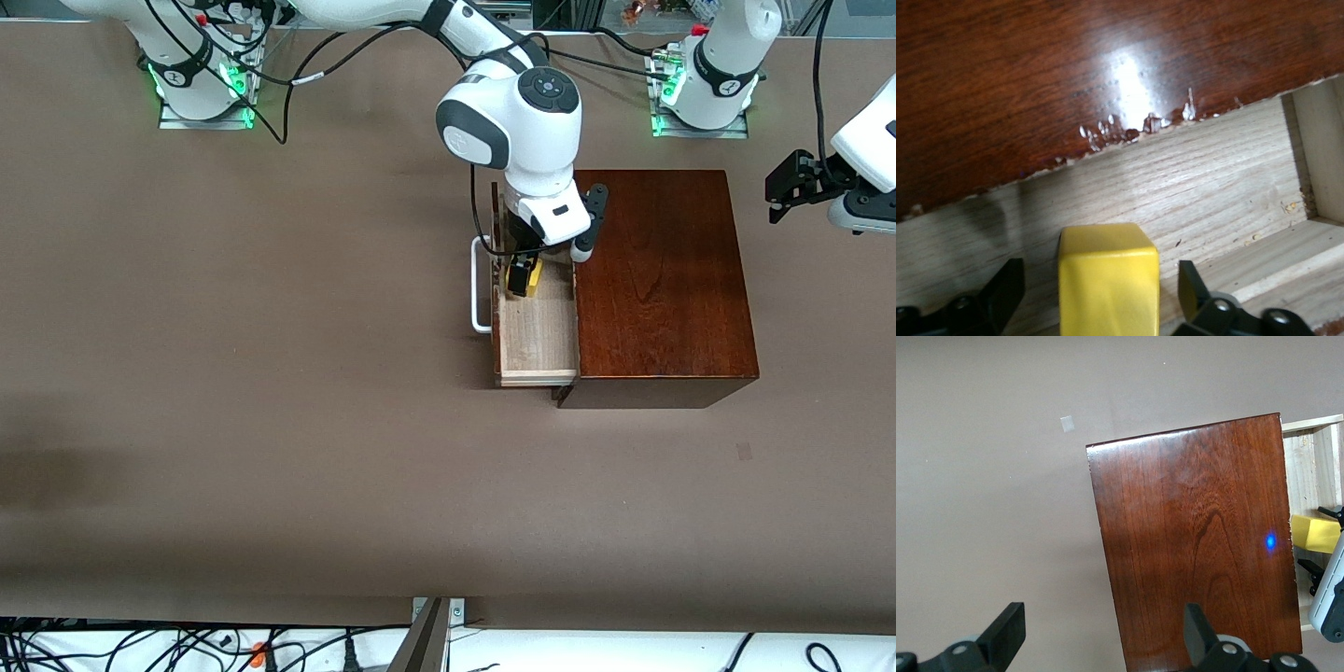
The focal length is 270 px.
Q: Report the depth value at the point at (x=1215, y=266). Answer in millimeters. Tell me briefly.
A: Around 186 millimeters.
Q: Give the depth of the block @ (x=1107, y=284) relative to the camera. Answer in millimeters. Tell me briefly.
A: About 129 millimeters.
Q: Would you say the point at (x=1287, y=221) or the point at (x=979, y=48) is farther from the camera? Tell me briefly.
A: The point at (x=1287, y=221) is further.
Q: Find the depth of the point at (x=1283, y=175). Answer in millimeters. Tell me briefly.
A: Looks like 201 millimeters.
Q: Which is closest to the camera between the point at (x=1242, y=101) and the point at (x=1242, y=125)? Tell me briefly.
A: That would be the point at (x=1242, y=101).
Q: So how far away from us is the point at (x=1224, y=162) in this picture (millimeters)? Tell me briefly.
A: About 191 millimeters from the camera.
